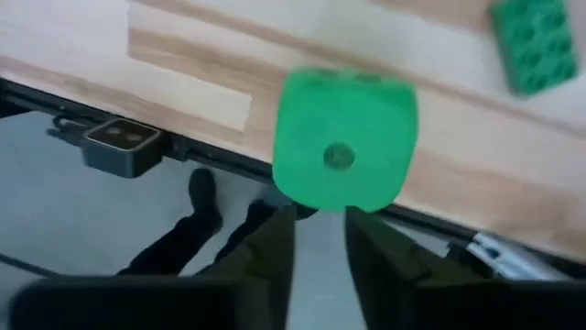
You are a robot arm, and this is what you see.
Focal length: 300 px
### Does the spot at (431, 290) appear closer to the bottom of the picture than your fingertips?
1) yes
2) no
1

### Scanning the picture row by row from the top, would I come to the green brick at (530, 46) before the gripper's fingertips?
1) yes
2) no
1

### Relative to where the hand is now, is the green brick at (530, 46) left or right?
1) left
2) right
2

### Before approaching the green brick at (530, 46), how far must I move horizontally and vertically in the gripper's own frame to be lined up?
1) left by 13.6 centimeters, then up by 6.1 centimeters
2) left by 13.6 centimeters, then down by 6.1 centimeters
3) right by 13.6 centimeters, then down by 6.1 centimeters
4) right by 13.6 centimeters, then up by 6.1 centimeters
4

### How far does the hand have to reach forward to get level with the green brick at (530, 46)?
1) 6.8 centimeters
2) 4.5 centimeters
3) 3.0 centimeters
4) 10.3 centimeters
4

